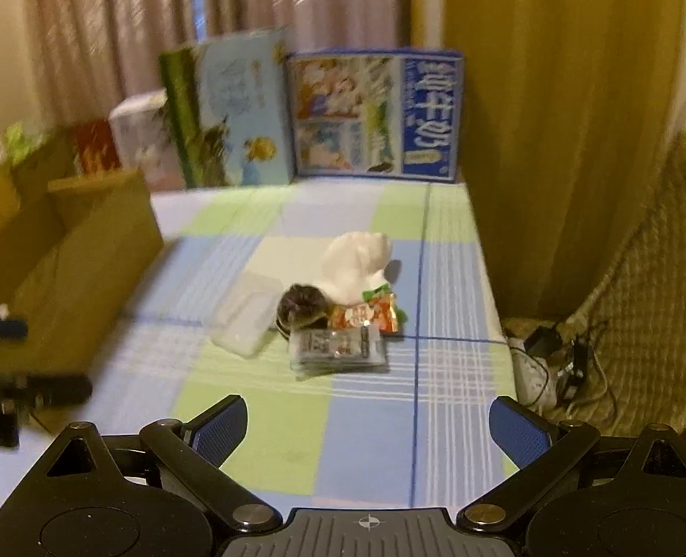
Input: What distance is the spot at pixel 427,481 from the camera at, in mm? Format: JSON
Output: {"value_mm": 270}
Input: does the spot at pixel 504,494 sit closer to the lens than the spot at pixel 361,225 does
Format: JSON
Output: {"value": true}
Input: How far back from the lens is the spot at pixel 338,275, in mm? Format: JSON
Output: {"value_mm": 428}
